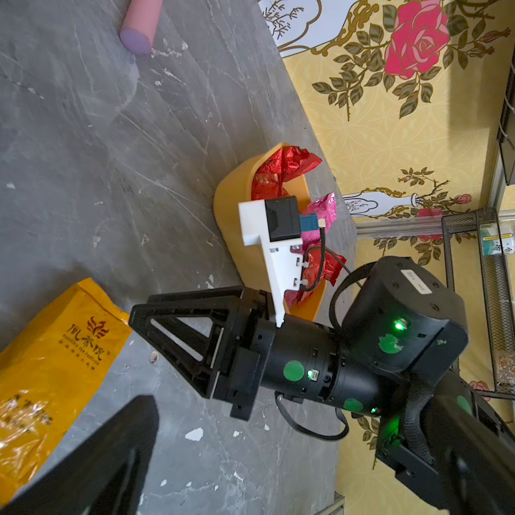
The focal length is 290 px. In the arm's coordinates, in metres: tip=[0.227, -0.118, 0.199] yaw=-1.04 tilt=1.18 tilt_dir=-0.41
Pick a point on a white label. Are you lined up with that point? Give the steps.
White label: at (421, 286)
Spot straight below the gripper: (42, 357)
Error right in the image ≈ 0.121 m
Error up in the image ≈ 0.037 m
Image right, in the arm's axes = (cos(yaw), sin(yaw)) = (cos(-1.04), sin(-1.04)) = (0.506, -0.862)
Image up, in the arm's axes = (-sin(yaw), cos(yaw)) = (0.862, 0.506)
Move = error right × image right + error up × image up = 0.121 × (0.506, -0.862) + 0.037 × (0.862, 0.506) = (0.093, -0.086) m
Target = tip + move = (0.227, -0.118) + (0.093, -0.086) = (0.320, -0.204) m
Length of the move = √(0.093² + (-0.086)²) = 0.127 m
Lined up (within 0.02 m)? 0.127 ≥ 0.02, so no
